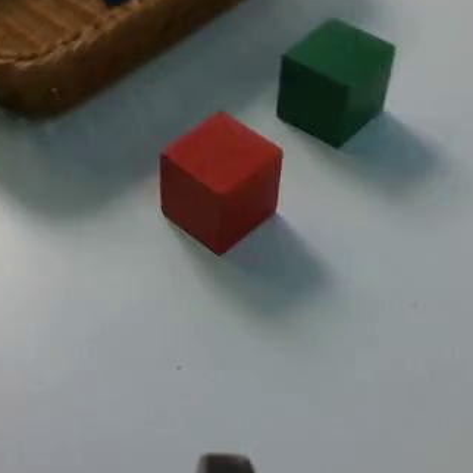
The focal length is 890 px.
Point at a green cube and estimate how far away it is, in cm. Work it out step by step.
Position in the image: (338, 69)
Endpoints: (309, 133), (357, 30)
Span in the image = √((357 - 309)² + (133 - 30)²) = 114 px
True span ≈ 6.7 cm
Distance from the camera = focal length · true span / span in the image = 890 · 6.7 / 114 = 52.3 cm
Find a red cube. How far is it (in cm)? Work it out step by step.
Position in the image: (221, 171)
Endpoints: (171, 145), (269, 215)
Span in the image = √((269 - 171)² + (215 - 145)²) = 120 px
True span ≈ 7.1 cm
Distance from the camera = focal length · true span / span in the image = 890 · 7.1 / 120 = 52.7 cm
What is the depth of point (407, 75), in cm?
60.2
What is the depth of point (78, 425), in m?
0.442
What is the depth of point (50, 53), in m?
0.527
